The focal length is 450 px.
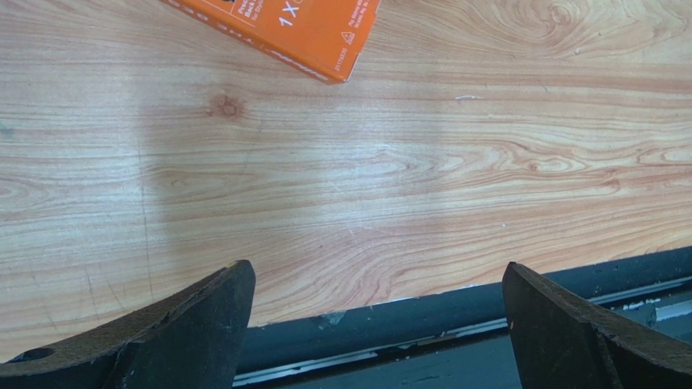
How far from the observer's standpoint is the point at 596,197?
0.30m

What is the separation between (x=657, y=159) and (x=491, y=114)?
14.8 cm

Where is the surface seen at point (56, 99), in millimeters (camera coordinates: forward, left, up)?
(200, 122, 40)

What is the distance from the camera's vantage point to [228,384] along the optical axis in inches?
4.92

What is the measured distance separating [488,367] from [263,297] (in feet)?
0.53

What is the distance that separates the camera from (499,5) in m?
0.25

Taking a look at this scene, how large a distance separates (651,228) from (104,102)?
14.15 inches

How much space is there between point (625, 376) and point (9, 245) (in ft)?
0.77

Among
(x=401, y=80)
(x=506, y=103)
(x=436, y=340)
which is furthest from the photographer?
(x=436, y=340)

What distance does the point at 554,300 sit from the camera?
103 mm

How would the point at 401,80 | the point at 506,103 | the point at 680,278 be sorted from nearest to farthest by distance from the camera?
1. the point at 401,80
2. the point at 506,103
3. the point at 680,278

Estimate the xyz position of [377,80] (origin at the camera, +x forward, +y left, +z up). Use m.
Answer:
(0.238, -0.017, 0.060)

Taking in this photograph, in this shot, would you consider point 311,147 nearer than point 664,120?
Yes

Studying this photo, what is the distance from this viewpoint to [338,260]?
249mm

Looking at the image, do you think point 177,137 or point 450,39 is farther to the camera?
point 450,39

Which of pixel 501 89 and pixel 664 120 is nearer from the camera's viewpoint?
pixel 501 89

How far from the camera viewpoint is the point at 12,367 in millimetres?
65

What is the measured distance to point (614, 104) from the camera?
287mm

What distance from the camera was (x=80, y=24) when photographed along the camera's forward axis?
0.649 ft

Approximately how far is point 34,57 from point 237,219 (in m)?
0.11

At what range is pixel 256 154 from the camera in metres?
0.23

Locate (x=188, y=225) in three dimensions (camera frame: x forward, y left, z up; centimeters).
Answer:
(22.3, 7.6, -1.5)

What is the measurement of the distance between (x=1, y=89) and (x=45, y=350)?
6.29 inches
